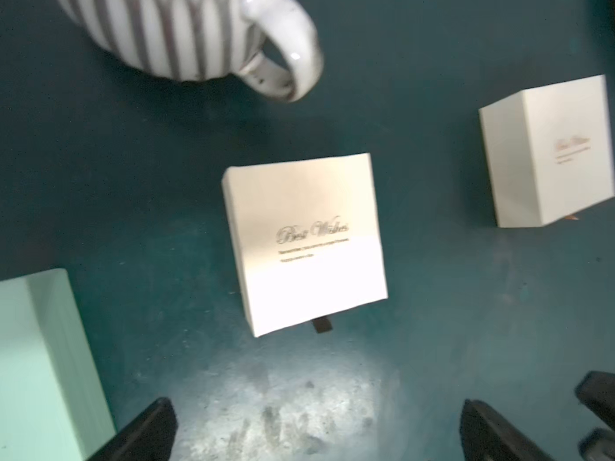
### I'm about to grab the white box at [546, 128]. How wide is it?
around 9.5 cm

### What is the depth value of the white ribbed mug?
around 11.2 cm

### The white box at [546, 128] is how far from the camera?
around 20.8 cm

### I'd like to know the distance between the white ribbed mug at [189, 38] and the white box at [546, 128].
around 22.9 cm

